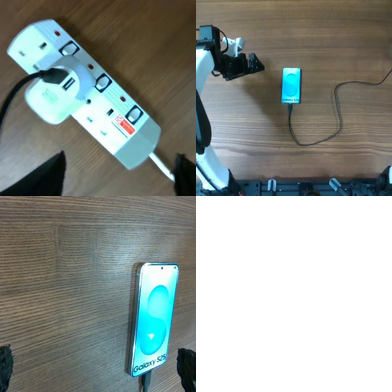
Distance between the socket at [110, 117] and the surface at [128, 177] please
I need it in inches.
3.7 inches.
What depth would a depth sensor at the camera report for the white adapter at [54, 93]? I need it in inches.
7.1 inches.
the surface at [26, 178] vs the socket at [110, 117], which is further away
The socket at [110, 117].
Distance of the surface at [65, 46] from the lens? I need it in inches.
8.3 inches.
